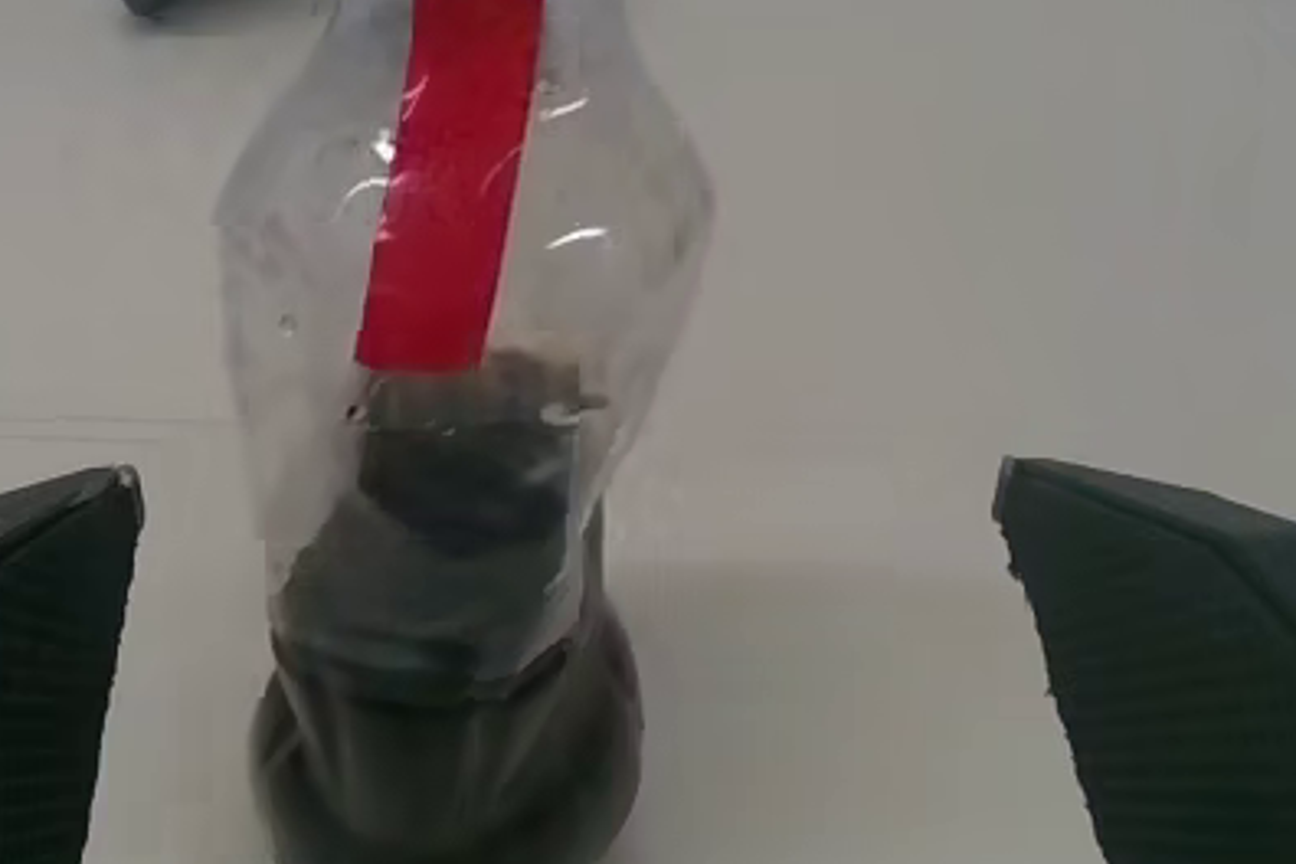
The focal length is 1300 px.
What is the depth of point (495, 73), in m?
0.118
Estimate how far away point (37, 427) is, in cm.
28.5
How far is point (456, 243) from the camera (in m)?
0.123
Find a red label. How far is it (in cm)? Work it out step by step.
Pixel: (443, 234)
Edge pixels: (392, 164), (515, 184)
Apparent span = sqrt((515 - 392)^2 + (184 - 164)^2) = 125 px
Physical span: about 1.2 cm
Depth = focal length * physical span / apparent span = 1300 * 1.2 / 125 = 12.5 cm
